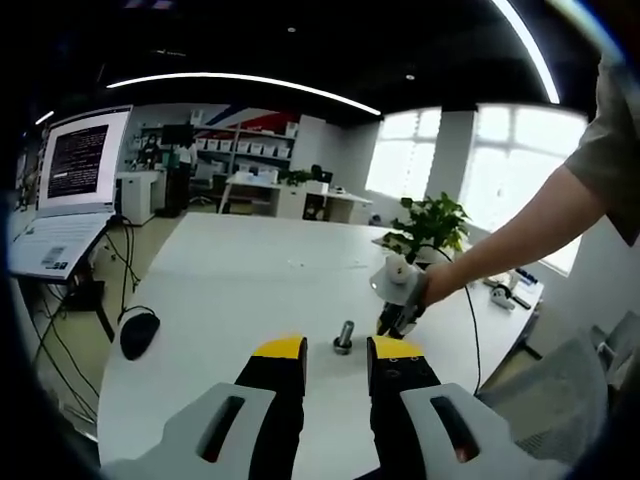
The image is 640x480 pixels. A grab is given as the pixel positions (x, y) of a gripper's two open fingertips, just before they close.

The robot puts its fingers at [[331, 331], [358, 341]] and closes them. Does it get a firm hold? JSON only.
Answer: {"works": true}

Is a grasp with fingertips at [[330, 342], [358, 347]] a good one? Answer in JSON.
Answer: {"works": false, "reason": "misses"}

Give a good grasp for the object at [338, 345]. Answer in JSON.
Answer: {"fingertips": [[332, 331], [358, 340]]}

